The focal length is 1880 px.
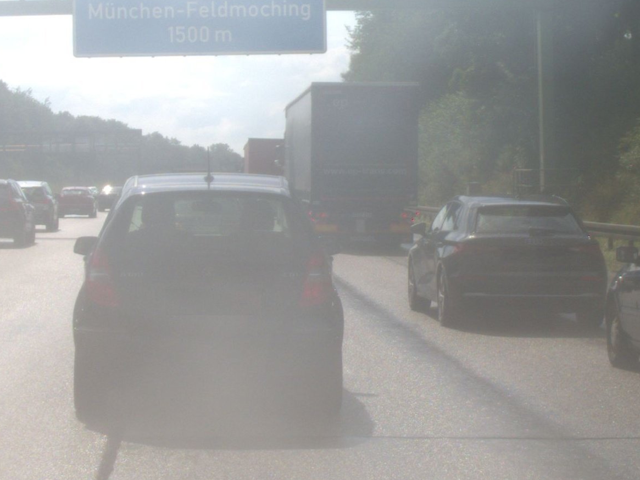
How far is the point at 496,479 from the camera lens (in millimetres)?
9760

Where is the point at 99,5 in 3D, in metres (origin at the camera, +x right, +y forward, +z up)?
(-6.96, 59.08, 7.36)

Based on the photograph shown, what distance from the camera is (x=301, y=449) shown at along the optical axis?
1101 cm

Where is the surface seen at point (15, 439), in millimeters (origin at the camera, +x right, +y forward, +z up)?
(-1800, 11097, -1174)

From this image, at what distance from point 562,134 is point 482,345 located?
42517 mm

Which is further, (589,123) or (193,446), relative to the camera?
(589,123)

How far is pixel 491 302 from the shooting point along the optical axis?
1952 cm

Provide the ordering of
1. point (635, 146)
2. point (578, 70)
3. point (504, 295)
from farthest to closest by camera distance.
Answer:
point (578, 70) → point (635, 146) → point (504, 295)

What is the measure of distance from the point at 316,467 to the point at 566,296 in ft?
30.6

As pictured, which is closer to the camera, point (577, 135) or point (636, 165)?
point (636, 165)

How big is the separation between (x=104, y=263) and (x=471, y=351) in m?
6.46

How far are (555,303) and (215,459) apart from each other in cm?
903

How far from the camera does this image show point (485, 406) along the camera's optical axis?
13116 mm

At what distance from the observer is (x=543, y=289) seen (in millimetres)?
19495

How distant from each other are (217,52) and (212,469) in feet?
163

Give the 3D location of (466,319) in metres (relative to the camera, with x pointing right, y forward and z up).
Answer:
(1.54, 19.89, -0.83)

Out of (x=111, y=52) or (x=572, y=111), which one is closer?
(x=111, y=52)

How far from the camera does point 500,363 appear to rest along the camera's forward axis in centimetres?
1631

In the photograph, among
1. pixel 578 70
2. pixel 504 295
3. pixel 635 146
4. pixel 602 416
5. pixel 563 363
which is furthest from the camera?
pixel 578 70

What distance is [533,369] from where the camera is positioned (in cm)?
1553

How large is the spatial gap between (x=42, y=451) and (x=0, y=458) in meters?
0.45

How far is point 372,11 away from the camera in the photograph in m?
59.6

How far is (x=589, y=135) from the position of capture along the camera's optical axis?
6895cm
